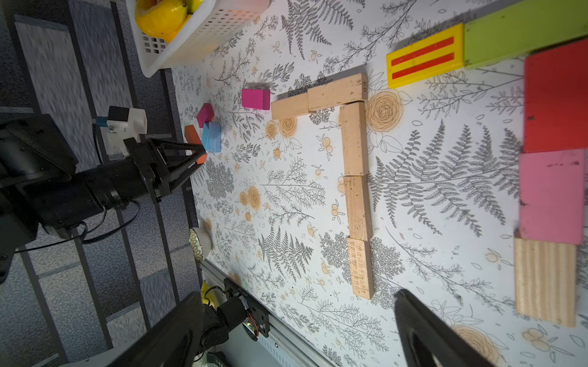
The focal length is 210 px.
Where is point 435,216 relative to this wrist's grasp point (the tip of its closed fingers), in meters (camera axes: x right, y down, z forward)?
(0.138, -0.022, 0.111)

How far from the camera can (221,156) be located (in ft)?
1.598

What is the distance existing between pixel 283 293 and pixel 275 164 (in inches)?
9.76

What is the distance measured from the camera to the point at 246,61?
0.359m

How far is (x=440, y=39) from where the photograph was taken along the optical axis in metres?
0.166

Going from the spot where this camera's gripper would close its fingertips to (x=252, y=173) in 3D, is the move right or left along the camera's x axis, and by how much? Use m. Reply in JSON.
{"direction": "left", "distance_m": 0.089}

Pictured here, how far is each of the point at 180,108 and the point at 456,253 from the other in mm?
699

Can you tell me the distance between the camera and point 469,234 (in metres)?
0.190

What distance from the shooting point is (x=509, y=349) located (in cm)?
18.6

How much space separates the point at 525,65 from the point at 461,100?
0.132 ft

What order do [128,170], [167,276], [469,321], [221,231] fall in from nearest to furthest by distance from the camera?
[469,321], [128,170], [221,231], [167,276]

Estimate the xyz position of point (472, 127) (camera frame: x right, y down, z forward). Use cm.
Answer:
(14.9, -4.5, 17.4)

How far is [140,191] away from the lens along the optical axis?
0.314 m

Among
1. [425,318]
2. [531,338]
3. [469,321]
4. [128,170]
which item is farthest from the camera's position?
[128,170]

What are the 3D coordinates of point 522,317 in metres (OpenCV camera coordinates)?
(0.193, 0.106, 0.176)

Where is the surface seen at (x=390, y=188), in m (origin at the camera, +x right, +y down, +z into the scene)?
(0.105, 0.004, 0.231)

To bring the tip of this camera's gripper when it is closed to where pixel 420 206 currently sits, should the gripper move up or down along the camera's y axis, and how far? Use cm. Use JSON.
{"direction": "up", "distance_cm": 3.0}

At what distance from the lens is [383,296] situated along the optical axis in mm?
264

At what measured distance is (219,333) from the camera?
47.2cm

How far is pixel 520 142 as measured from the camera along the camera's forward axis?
0.157 m

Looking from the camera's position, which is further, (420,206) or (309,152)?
(309,152)

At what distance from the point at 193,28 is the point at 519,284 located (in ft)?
1.346

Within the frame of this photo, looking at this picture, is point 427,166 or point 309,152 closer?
point 427,166

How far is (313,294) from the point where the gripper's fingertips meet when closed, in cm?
29.1

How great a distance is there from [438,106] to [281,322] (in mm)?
463

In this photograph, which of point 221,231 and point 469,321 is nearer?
point 469,321

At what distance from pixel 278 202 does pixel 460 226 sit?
0.856 ft
